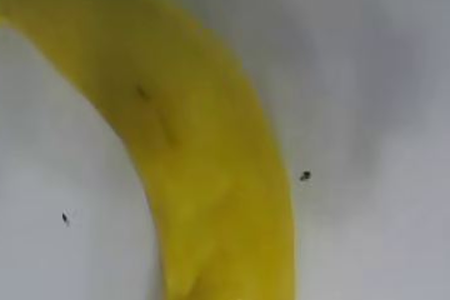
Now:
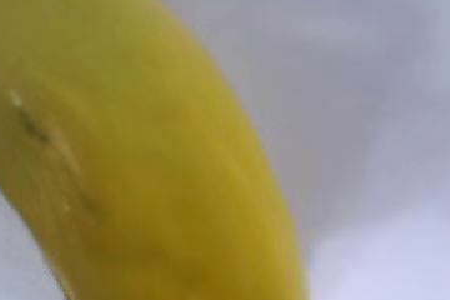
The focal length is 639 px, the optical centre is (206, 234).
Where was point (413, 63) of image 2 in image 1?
[423, 81]
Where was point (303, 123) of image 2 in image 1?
[341, 119]
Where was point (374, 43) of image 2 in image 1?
[396, 65]
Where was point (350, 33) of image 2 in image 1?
[379, 57]
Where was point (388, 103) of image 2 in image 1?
[403, 109]
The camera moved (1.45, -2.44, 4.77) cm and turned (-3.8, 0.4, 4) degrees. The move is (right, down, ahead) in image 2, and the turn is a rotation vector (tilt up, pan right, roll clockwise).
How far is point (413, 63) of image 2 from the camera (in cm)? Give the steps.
Match in image 1: (423, 81)
Lens distortion: small
Corrected for the turn = (423, 81) rotated by (3.8, -0.4, -4) degrees = (409, 21)
Parallax in y = 21 - 63 = -42 px
Pixels from centre = 21 - 234 = -213 px
Depth = (focal length * move down - pixels from centre * move ahead) / parallax = (639 * (-2.44) - (-213) * 4.77) / (-42) = (-1559.16 - (-1016.01)) / (-42) = -543.15 / (-42) = 12.9 cm
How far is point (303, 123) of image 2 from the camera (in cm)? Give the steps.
Match in image 1: (341, 119)
Lens distortion: small
Corrected for the turn = (341, 119) rotated by (3.8, -0.4, -4) degrees = (328, 66)
Parallax in y = 66 - 123 = -57 px
Pixels from centre = 66 - 234 = -168 px
Depth = (focal length * move down - pixels from centre * move ahead) / parallax = (639 * (-2.44) - (-168) * 4.77) / (-57) = (-1559.16 - (-801.36)) / (-57) = -757.8 / (-57) = 13.3 cm
